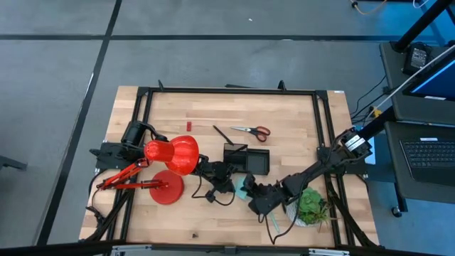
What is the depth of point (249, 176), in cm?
86.7
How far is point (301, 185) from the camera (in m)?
0.75
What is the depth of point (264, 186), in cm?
88.2
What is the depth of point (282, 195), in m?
0.78
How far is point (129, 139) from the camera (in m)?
0.69
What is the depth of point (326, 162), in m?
0.69
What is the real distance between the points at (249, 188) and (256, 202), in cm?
5.4
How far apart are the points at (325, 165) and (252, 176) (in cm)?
28.1
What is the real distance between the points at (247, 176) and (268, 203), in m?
0.15
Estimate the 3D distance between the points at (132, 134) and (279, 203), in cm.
53.4
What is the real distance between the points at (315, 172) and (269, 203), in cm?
17.9
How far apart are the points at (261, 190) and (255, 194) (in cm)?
3.0
